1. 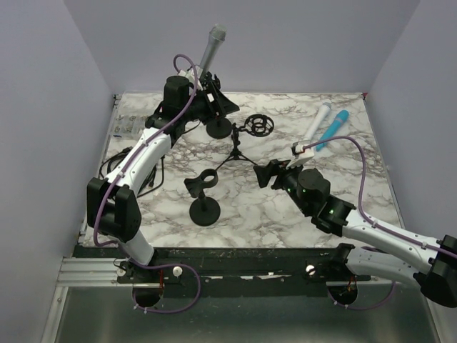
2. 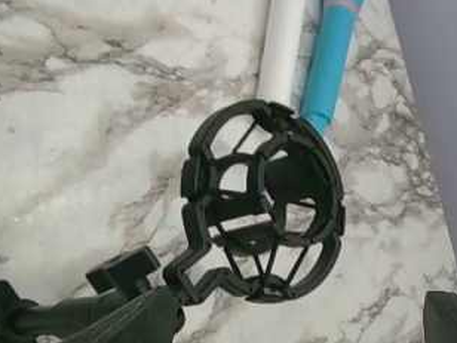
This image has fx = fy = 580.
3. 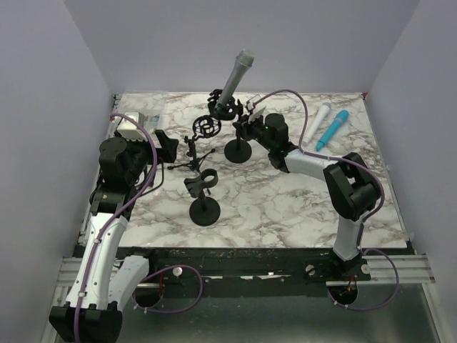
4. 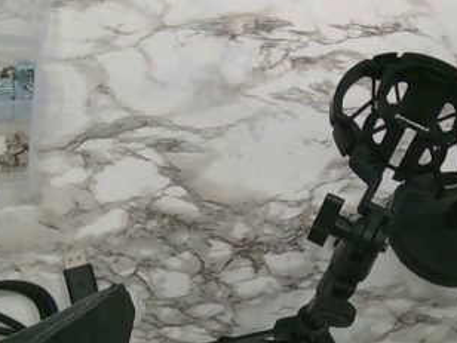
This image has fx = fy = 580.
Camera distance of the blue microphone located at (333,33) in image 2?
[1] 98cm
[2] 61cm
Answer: [2]
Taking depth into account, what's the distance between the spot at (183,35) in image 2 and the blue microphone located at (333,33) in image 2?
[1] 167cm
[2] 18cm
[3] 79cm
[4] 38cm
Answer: [2]
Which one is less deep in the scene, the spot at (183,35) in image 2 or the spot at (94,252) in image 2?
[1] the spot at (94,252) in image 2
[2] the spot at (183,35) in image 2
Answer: [1]
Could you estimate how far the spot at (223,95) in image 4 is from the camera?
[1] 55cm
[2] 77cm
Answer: [1]
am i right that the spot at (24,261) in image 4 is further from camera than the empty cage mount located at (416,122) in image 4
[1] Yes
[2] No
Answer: [1]
